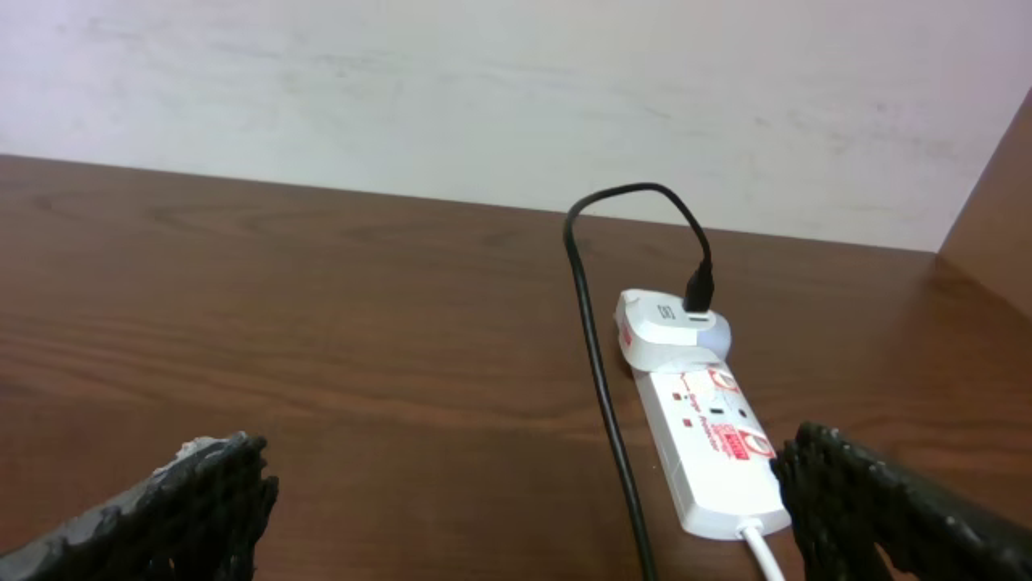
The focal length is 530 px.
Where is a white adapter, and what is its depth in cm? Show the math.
Pixel: (715, 446)
Edge pixels: (661, 294), (743, 536)
Apparent size = sqrt((743 - 661)^2 + (536 - 294)^2) = 256 px
Physical size ≈ 15.7 cm
Distance from the camera = focal length * physical size / apparent size = 530 * 15.7 / 256 = 32.5 cm
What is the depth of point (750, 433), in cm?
31.0
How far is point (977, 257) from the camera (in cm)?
63.1
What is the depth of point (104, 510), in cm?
6.5
